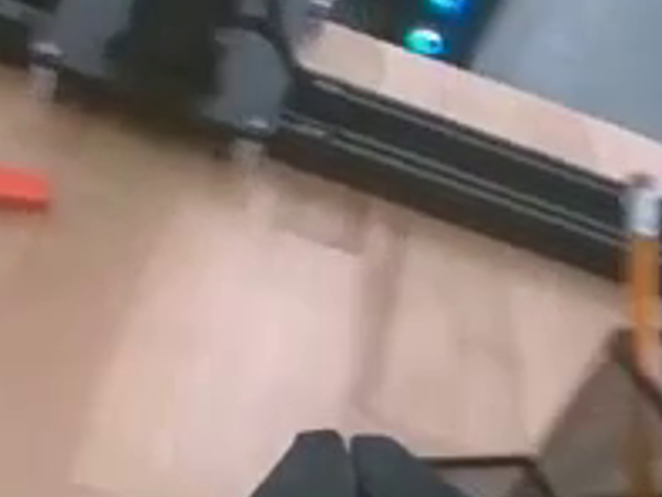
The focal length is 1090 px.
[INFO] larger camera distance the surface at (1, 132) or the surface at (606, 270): the surface at (606, 270)
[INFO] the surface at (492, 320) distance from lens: 51.9 centimeters
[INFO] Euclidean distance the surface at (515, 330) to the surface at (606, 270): 9.1 centimeters
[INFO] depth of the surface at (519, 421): 46.6 centimeters
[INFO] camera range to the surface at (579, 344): 52.9 centimeters
